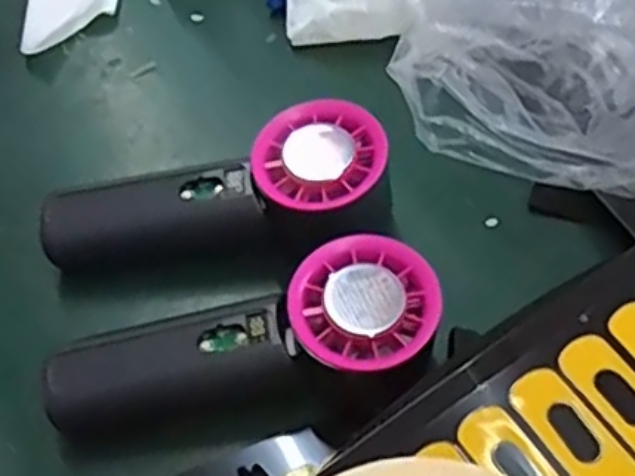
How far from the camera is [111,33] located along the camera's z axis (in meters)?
0.466

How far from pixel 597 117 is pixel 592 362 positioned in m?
0.151

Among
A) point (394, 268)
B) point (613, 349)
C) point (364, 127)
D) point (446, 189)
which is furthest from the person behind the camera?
point (446, 189)

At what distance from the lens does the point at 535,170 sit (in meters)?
0.339

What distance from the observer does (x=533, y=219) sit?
40.1cm

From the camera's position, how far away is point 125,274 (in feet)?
1.241

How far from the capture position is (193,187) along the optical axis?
36.7 centimetres

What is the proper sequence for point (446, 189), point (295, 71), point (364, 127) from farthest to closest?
point (295, 71), point (446, 189), point (364, 127)

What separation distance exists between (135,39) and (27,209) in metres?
0.122

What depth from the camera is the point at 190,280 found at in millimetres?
382

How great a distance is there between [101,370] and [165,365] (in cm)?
2.6

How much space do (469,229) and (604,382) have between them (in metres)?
0.150

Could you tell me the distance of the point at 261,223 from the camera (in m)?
0.369

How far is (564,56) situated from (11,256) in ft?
0.909

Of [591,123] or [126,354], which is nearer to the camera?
[126,354]

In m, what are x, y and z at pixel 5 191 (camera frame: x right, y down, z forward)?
(-0.155, -0.023, 0.408)

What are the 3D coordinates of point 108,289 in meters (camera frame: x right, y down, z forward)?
(-0.096, 0.024, 0.381)

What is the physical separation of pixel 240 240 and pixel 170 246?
0.104 feet

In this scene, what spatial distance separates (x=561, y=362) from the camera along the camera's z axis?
26.0cm

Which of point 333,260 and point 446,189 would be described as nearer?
point 333,260

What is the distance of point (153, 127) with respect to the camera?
0.436m

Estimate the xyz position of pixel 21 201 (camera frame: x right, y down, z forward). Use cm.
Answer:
(-14.6, -1.8, 40.6)

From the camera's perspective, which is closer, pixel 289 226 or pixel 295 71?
pixel 289 226
